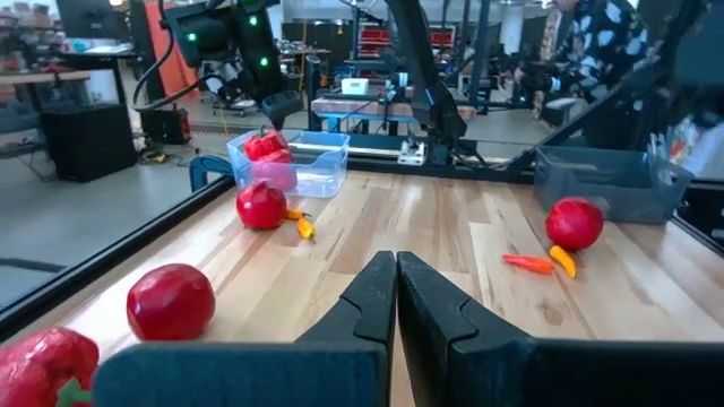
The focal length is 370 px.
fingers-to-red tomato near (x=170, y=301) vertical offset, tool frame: Down by 11 centimetres.
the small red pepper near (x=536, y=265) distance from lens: 43 centimetres.
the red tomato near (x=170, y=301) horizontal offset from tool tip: Left by 16 centimetres.
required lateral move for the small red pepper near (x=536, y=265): Right.
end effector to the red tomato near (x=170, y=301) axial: 15 centimetres.
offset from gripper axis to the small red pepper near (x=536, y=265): Right by 19 centimetres / down by 15 centimetres.
